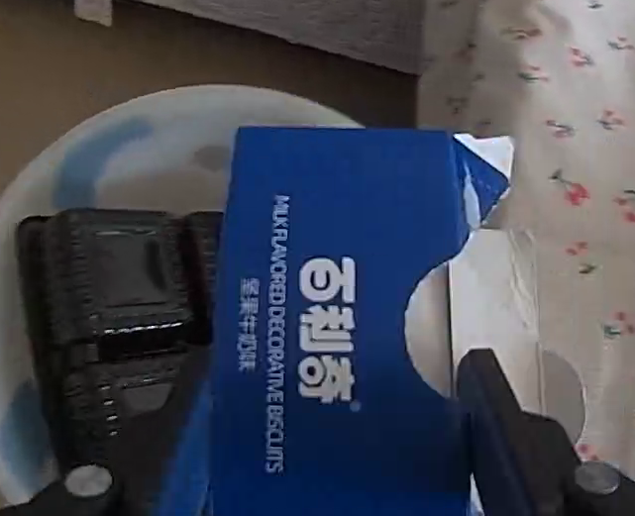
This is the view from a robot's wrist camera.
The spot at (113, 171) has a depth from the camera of 244 millimetres.
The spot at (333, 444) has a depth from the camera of 103 millimetres.
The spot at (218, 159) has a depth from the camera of 264 millimetres.
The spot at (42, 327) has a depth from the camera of 203 millimetres.
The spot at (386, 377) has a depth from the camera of 106 millimetres.
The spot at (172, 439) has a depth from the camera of 88 millimetres.
